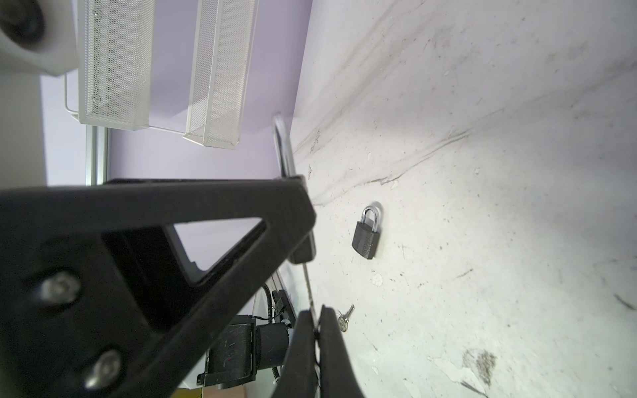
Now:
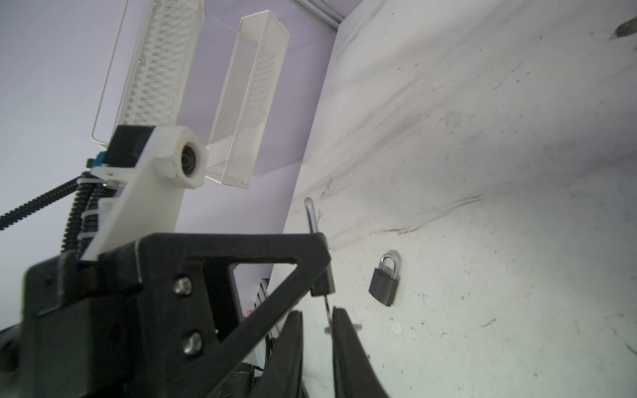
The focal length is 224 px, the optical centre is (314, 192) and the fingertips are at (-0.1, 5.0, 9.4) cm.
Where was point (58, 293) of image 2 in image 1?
out of view
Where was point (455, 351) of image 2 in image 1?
[430, 301]
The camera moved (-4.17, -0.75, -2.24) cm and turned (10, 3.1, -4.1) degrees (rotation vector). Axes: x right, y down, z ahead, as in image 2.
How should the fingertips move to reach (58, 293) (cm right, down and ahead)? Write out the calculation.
Same point in image 1: out of view, so can't triangulate
Depth: about 7.6 cm
Right of the camera: about -8.7 cm
Down from the camera: about 3.2 cm
From the fingertips = (right, down, depth) - fingertips = (-8.7, 3.2, 7.6) - (-0.1, 5.0, 9.4) = (-8.6, -1.8, -1.8) cm
Would the fingertips close on that exact spot? no
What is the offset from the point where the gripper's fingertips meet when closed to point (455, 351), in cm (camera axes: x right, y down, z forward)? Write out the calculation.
Same point in image 1: (430, 301)
Lens distortion: small
With the camera's turn undone = (430, 301) rotated by (-10, -3.1, 4.1) degrees = (417, 359)
Shift in x = 417 - 455 = -38 px
Pixels from centre = 417 - 314 = 103 px
Depth = (focal length * move right - pixels from centre * move ahead) / shift = (224 * (-4.17) - 103 * (-2.24)) / (-38) = (-934.08 - (-230.72)) / (-38) = -703.36 / (-38) = 18.5 cm
Right of the camera: about 11.7 cm
Down from the camera: about 12.3 cm
From the fingertips = (right, down, depth) - fingertips = (11.7, 12.3, 18.5) - (-0.1, 5.0, 9.4) = (11.8, 7.3, 9.1) cm
Would the fingertips close on that exact spot? no
